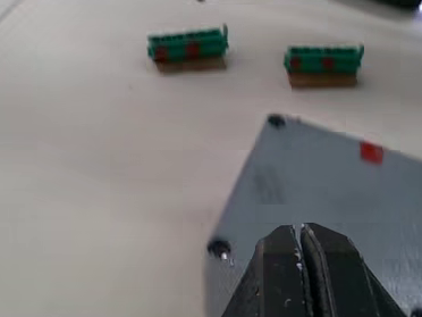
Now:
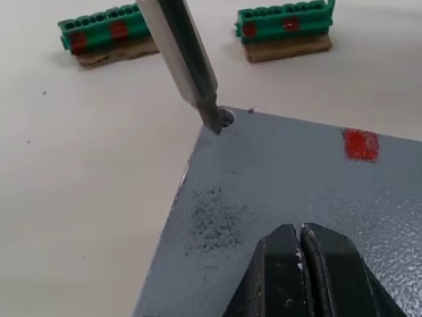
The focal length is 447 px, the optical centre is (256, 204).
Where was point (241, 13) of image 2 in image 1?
[289, 48]
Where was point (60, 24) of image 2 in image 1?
[149, 37]
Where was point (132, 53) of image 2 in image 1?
[200, 68]
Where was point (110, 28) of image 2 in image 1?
[186, 46]
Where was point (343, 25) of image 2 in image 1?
[368, 68]
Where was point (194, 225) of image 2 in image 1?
[257, 188]
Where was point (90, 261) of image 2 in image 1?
[162, 216]
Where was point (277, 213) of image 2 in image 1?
[311, 188]
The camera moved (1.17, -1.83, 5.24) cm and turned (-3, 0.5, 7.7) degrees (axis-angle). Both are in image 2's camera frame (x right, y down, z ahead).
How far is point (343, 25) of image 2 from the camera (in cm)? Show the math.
In image 1: (368, 68)
Lens distortion: small
With the camera's turn undone = (368, 68) rotated by (3, -0.5, -7.7) degrees = (345, 28)
Parallax in y = 28 - 25 = 3 px, too small to triangulate
Depth by eye ~ 22.2 cm
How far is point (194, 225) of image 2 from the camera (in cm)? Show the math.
In image 1: (257, 188)
Lens distortion: small
With the camera's turn undone = (257, 188) rotated by (3, -0.5, -7.7) degrees = (249, 165)
Parallax in y = 165 - 225 = -60 px
Pixels from centre = 165 - 204 = -39 px
Depth = (focal length * move down - pixels from centre * move ahead) / parallax = (447 * (-1.83) - (-39) * 5.24) / (-60) = (-818.01 - (-204.36)) / (-60) = -613.65 / (-60) = 10.2 cm
